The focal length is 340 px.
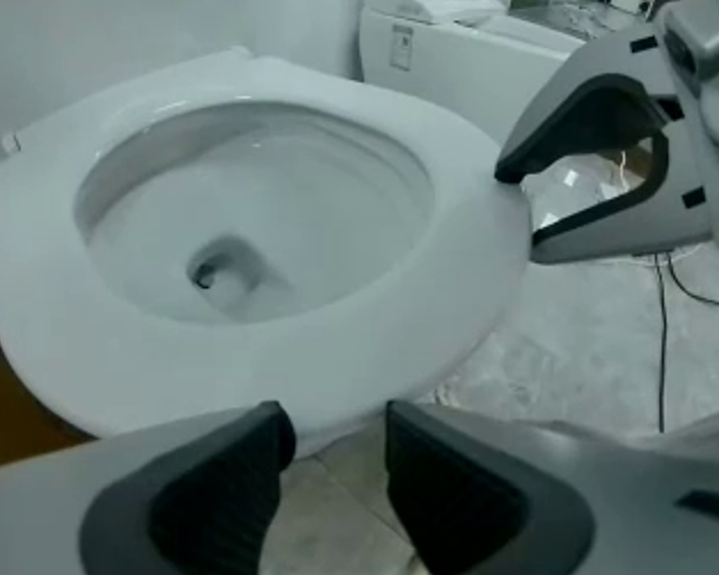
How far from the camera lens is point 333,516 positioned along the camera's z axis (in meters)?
0.441

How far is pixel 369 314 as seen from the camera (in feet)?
0.466

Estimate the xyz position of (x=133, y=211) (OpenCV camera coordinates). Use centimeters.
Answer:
(-25.6, -8.0, 33.8)

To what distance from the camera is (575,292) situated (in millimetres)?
698

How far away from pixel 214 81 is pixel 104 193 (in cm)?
16.8

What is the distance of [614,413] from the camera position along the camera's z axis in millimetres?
547

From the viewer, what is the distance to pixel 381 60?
2.381 feet

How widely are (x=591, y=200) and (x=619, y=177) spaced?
0.729 feet

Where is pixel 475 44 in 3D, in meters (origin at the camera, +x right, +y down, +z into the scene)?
(0.242, -0.472, 0.570)

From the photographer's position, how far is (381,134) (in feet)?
0.821

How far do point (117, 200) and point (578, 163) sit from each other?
1.239m

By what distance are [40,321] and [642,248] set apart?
0.267 m

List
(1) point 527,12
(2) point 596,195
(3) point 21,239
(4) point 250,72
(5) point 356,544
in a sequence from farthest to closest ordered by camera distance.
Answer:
1. (1) point 527,12
2. (2) point 596,195
3. (5) point 356,544
4. (4) point 250,72
5. (3) point 21,239

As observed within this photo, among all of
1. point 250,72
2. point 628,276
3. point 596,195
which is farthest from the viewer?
point 596,195

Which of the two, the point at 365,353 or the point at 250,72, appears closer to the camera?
the point at 365,353

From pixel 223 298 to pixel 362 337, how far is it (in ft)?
1.298

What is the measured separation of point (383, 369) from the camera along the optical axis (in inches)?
5.15

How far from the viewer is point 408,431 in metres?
0.105

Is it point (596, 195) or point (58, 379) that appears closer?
point (58, 379)

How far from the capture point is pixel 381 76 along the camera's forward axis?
76.0 cm

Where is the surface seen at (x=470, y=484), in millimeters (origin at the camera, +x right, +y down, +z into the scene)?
(27, 48, 79)

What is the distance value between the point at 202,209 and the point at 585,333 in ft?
2.356
